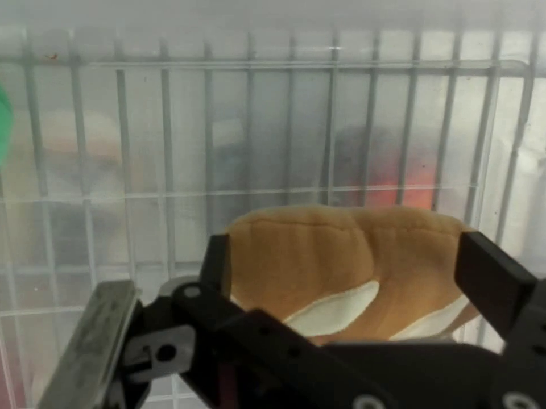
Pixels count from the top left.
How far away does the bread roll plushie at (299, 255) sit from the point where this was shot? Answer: The bread roll plushie at (299, 255) is at a depth of 6.2 inches.
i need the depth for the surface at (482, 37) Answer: The z-distance from the camera to the surface at (482, 37) is 8.0 inches.
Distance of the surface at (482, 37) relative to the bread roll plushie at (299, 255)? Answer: Taking depth into account, the bread roll plushie at (299, 255) and the surface at (482, 37) are 5.7 inches apart.
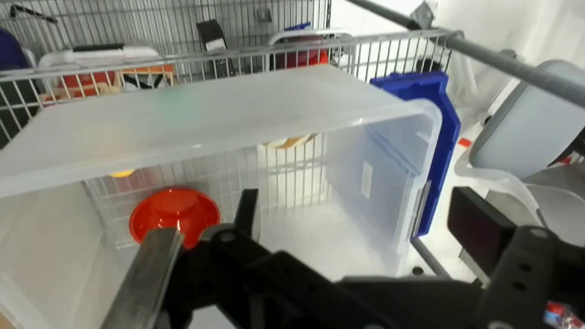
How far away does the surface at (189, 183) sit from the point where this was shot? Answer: The surface at (189, 183) is at a depth of 26.1 inches.
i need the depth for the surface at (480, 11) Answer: The z-distance from the camera to the surface at (480, 11) is 59.4 inches.
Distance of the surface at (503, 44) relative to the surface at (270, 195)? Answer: Taking depth into account, the surface at (270, 195) and the surface at (503, 44) are 60.0 inches apart.
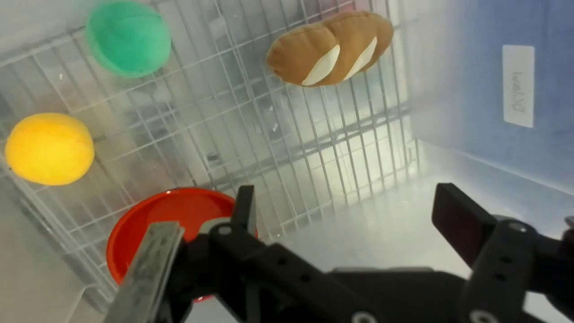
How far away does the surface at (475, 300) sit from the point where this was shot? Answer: The surface at (475, 300) is at a depth of 2.9 inches.
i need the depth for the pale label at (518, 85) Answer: The z-distance from the camera to the pale label at (518, 85) is 10.9 inches.
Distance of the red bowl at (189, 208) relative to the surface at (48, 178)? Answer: Taking depth into account, the surface at (48, 178) and the red bowl at (189, 208) are 5.4 inches apart.
